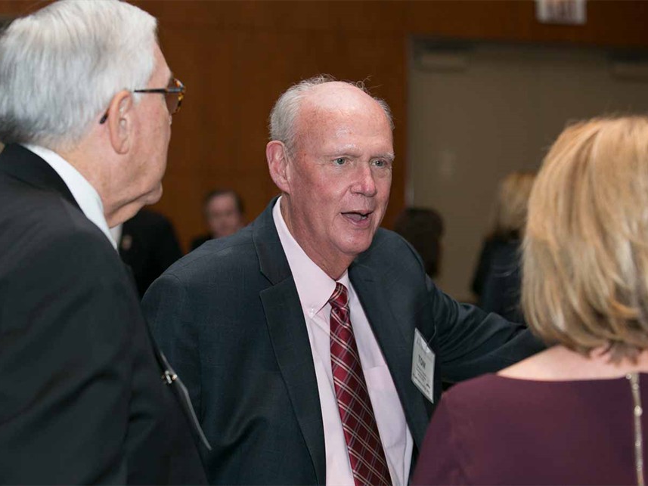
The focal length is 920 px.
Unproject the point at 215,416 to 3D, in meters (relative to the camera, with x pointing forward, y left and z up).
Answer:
(2.11, 0.25, -0.40)

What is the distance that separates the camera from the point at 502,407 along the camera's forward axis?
1369 mm

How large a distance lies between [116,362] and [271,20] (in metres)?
6.62

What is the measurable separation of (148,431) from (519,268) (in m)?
2.84

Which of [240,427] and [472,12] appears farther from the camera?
[472,12]

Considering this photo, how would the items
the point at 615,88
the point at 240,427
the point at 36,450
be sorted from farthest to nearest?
the point at 615,88 > the point at 240,427 > the point at 36,450

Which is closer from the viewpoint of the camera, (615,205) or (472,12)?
(615,205)

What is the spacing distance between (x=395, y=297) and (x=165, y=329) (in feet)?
2.21

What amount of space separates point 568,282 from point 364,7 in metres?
6.81

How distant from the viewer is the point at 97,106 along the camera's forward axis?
150 cm

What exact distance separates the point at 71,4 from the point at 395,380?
1.25 meters

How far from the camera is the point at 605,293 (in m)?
1.37

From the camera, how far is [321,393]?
7.31ft

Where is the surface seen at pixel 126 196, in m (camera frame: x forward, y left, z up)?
(1.61, 0.34, 0.08)

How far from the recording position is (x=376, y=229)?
8.67 feet

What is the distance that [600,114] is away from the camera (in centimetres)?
871

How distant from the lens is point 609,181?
1389 millimetres

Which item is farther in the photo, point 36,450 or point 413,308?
point 413,308

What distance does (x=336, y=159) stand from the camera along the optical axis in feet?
8.04

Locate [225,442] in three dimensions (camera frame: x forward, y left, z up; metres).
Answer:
(2.08, 0.22, -0.45)

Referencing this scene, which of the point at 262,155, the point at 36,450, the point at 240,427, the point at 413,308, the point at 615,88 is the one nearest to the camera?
the point at 36,450

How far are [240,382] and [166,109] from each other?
2.48 feet

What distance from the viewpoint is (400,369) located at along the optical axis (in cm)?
236
